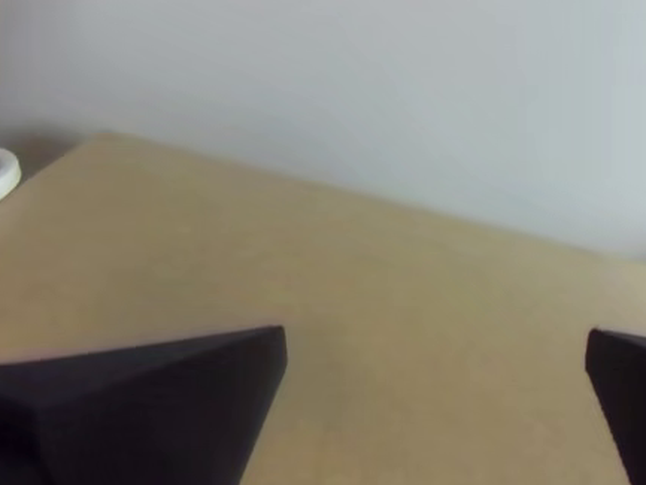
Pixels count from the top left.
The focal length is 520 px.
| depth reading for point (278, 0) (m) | 0.60 |
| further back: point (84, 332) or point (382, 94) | point (382, 94) |
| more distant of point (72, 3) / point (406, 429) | point (72, 3) |
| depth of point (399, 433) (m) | 0.26 |
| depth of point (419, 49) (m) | 0.61 |
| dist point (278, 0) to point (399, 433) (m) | 0.53 |
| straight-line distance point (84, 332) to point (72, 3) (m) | 0.56 |
